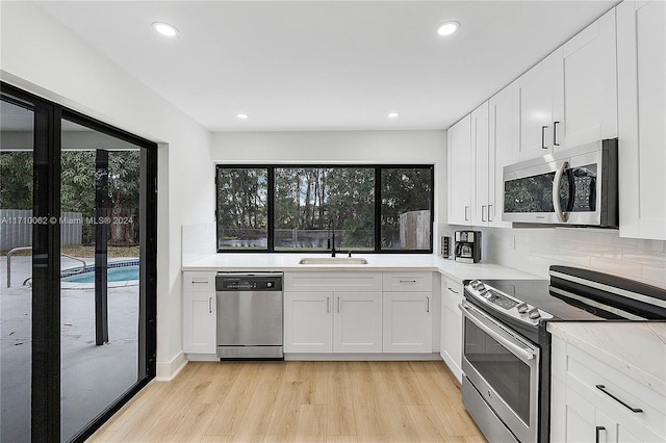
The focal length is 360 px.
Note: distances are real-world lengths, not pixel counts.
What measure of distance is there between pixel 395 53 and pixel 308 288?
2091 millimetres

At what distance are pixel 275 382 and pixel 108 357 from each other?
123 centimetres

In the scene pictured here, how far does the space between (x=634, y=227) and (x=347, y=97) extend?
201cm

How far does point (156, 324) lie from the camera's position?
3.00 metres

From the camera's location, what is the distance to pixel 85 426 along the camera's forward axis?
7.30ft

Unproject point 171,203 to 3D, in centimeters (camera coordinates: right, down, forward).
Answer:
(-137, -15, 303)

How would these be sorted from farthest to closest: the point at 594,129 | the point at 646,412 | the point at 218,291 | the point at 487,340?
1. the point at 218,291
2. the point at 487,340
3. the point at 594,129
4. the point at 646,412

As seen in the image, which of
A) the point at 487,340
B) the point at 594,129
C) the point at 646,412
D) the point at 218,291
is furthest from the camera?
the point at 218,291

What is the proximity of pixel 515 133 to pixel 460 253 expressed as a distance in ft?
4.63

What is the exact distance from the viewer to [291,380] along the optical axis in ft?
9.80

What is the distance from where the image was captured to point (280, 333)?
10.8ft

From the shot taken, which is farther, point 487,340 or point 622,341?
point 487,340

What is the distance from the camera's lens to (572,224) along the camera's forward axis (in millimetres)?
1725

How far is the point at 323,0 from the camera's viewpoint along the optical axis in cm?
157

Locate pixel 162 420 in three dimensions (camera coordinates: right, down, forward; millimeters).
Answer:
(-1142, 1338, 2408)

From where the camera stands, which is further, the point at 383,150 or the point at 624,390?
the point at 383,150

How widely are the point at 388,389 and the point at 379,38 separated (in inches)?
97.4

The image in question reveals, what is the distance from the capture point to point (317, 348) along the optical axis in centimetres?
330

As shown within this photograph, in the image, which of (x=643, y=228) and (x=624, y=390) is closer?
(x=624, y=390)

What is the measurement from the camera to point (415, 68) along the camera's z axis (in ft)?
7.46

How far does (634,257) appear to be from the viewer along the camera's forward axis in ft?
6.24

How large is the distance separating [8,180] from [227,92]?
4.84ft

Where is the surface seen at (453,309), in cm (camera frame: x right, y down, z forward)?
(99, 73, 297)
